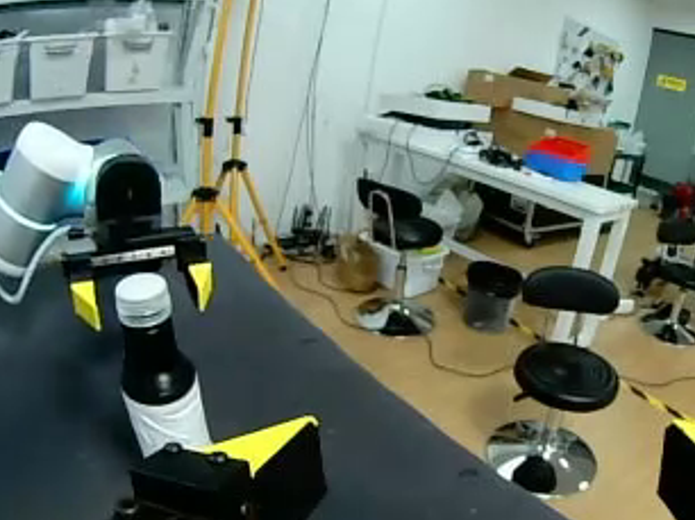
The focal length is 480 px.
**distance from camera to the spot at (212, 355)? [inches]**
It's roughly 23 in from the lens.

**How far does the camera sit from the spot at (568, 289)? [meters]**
Maybe 1.27 m.

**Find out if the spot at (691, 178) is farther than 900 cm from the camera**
No.

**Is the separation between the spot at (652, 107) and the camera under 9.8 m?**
Yes.

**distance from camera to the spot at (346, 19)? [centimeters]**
Around 251 cm.

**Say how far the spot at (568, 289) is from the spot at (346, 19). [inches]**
~80 in

